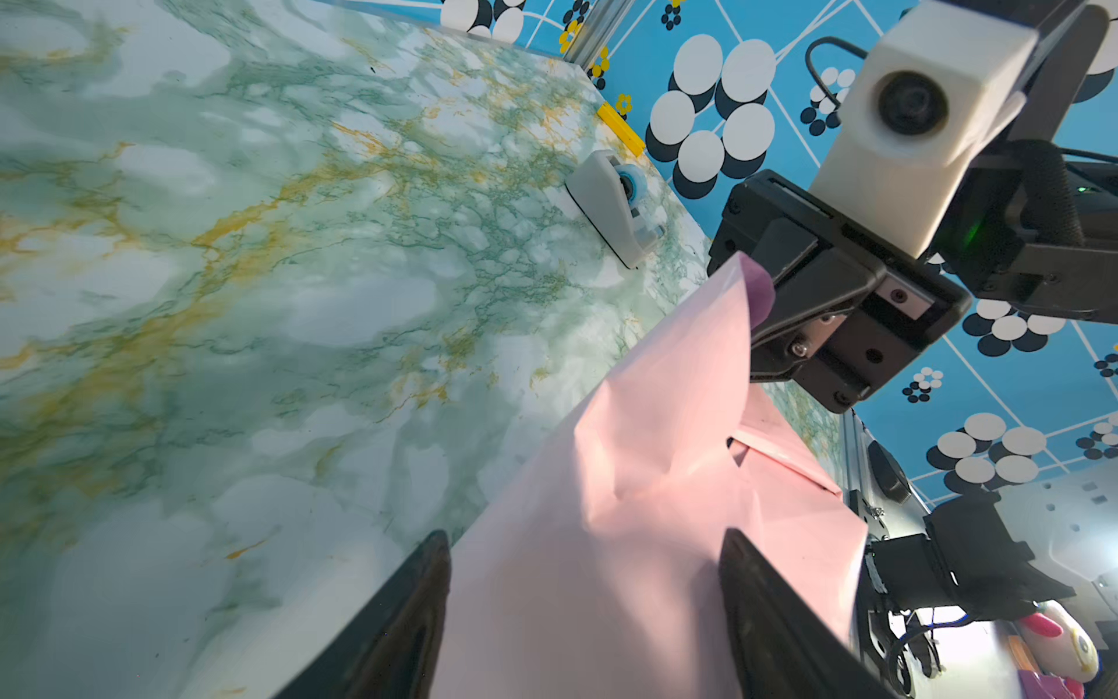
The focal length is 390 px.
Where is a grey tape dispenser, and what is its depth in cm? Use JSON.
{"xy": [611, 207], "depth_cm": 41.4}
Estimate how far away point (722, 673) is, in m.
0.084
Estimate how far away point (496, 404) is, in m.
0.249
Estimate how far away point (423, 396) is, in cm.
22.0
